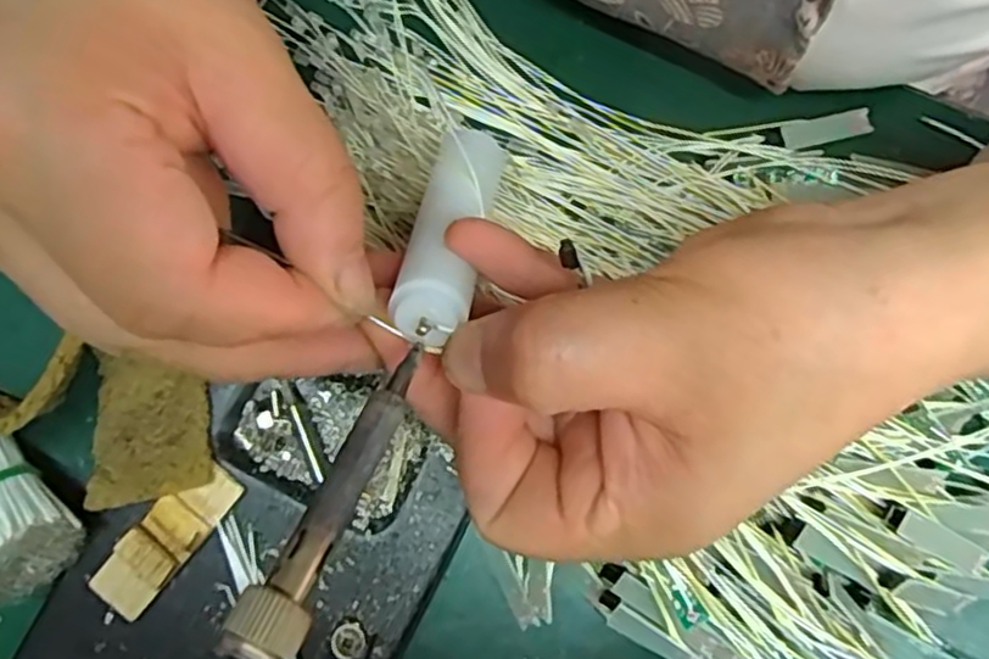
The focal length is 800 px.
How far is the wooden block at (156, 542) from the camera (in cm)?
24.0
